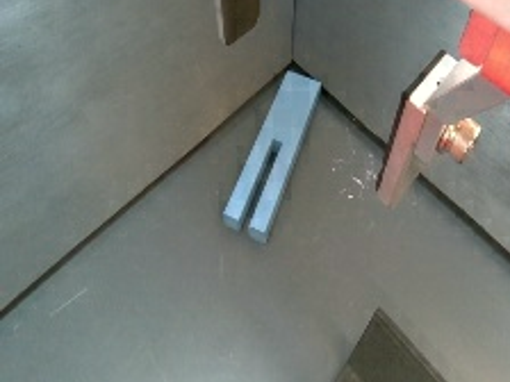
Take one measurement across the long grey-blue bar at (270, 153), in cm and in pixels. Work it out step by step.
Real span ~ 4.2 cm
Opposite edges: (252, 145), (294, 164)
Span in the image = sqrt((294 - 252)**2 + (164 - 145)**2) = 46 px
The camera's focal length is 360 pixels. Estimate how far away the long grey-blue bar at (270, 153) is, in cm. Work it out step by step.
Depth = focal length * real span / span in the image = 360 * 4.2 / 46 = 32.9 cm
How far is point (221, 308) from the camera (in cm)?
28.7
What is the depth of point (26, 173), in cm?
28.1
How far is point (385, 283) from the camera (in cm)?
29.7
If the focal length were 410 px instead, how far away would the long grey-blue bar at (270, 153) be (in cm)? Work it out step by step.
Depth = focal length * real span / span in the image = 410 * 4.2 / 46 = 37.4 cm
